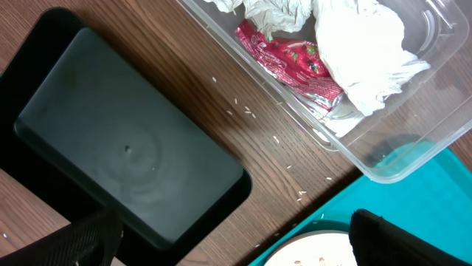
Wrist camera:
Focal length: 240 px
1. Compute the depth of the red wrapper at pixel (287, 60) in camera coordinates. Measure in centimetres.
23.5 centimetres
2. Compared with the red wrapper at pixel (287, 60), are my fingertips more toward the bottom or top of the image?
bottom
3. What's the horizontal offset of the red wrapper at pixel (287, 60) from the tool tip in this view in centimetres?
right by 5.0 centimetres
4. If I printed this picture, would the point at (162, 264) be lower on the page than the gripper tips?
yes
